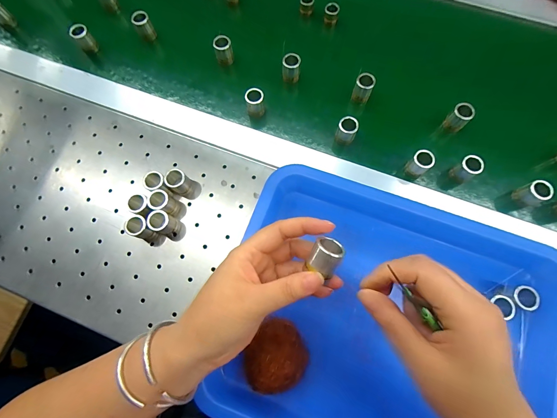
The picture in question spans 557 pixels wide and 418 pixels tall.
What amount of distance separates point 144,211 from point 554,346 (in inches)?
16.66

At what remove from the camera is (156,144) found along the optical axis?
14.11 inches

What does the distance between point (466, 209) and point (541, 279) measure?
0.308ft

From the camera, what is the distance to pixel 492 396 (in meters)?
0.150

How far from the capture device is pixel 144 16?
1.276 feet

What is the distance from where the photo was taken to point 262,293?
0.638ft

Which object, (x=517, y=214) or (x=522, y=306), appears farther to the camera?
(x=517, y=214)

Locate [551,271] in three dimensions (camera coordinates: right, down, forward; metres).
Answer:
(0.270, 0.062, 0.279)

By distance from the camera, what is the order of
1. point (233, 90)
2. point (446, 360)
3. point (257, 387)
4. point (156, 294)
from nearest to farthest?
point (446, 360) < point (257, 387) < point (156, 294) < point (233, 90)

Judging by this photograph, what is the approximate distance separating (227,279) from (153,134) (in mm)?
243

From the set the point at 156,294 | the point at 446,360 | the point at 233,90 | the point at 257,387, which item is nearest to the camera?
the point at 446,360

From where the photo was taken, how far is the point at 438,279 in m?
0.163

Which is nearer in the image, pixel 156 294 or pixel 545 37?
pixel 156 294

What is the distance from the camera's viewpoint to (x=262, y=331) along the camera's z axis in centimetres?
28.0

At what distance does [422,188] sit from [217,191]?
0.253 m

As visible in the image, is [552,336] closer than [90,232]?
Yes

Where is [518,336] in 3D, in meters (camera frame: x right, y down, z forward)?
(0.239, 0.127, 0.281)

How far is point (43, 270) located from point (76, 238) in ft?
0.163

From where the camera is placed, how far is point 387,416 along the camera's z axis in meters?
0.271

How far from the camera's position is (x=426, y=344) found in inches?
6.52

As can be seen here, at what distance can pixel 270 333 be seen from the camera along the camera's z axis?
0.278 meters

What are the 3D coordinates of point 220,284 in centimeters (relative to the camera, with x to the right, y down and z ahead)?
(-4.2, 5.5, 20.4)

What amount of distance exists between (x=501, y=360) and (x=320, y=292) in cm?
10.9
